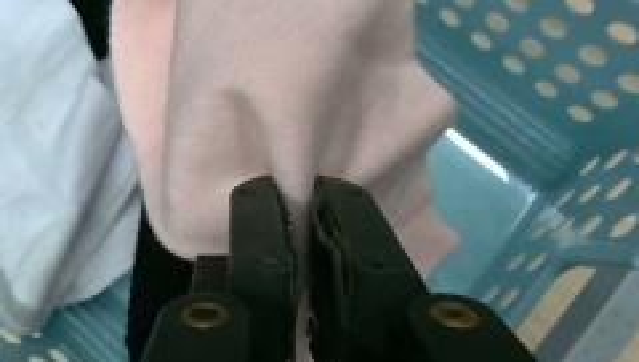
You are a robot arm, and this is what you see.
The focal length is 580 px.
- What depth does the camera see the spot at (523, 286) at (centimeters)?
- 19.8cm.
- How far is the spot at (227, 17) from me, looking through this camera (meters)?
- 0.104m.
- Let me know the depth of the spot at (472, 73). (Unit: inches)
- 9.6in.
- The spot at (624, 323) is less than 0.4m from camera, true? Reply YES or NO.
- YES.
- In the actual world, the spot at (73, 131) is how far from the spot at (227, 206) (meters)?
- 0.109m.
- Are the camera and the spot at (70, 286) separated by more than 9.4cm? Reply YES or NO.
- YES.
